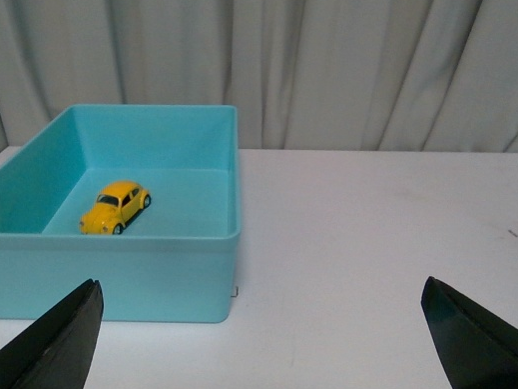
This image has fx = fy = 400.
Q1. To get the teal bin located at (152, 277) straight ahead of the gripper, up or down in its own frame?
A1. down

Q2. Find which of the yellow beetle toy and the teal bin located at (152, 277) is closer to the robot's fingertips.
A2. the teal bin

